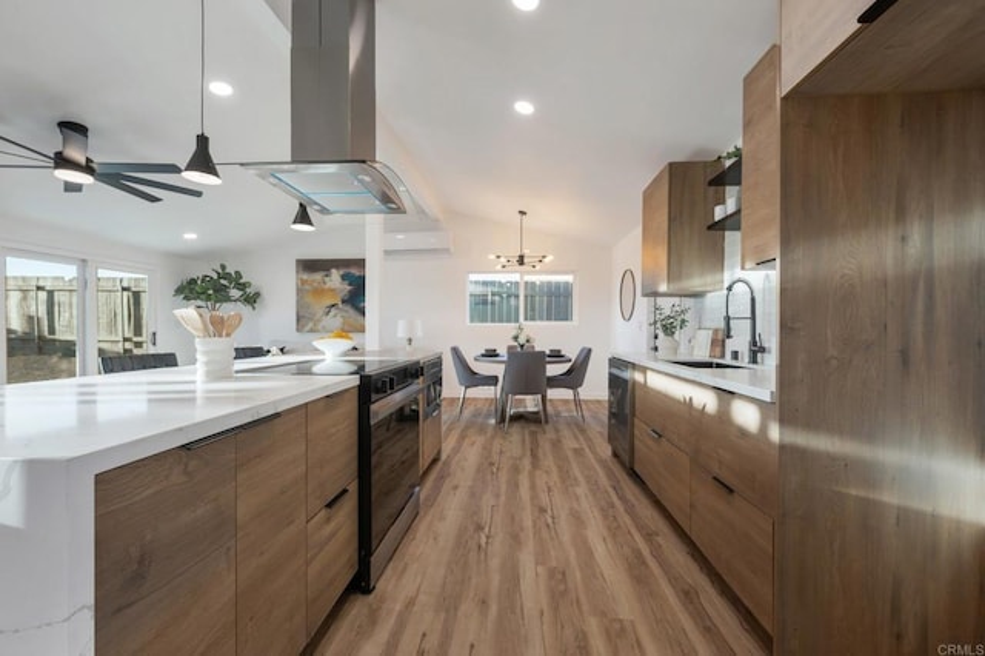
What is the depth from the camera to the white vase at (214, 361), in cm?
146.1
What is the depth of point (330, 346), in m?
2.037
